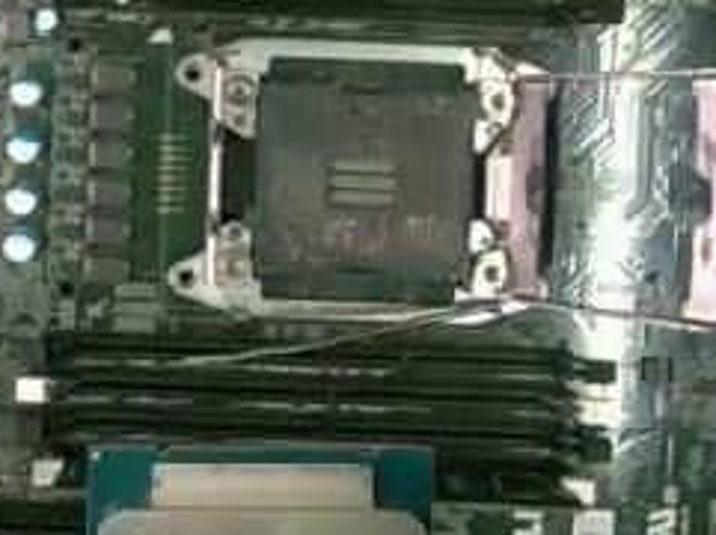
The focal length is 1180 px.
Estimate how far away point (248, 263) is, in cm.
32.1
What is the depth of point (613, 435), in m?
0.324
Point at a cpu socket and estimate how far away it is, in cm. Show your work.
Location: (375, 170)
Edges: (209, 176), (538, 185)
Size in the image = √((538 - 209)² + (185 - 176)²) = 329 px
Real size ≈ 9.0 cm
Distance = focal length · real size / size in the image = 1180 · 9.0 / 329 = 32.3 cm
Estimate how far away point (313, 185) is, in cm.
32.1
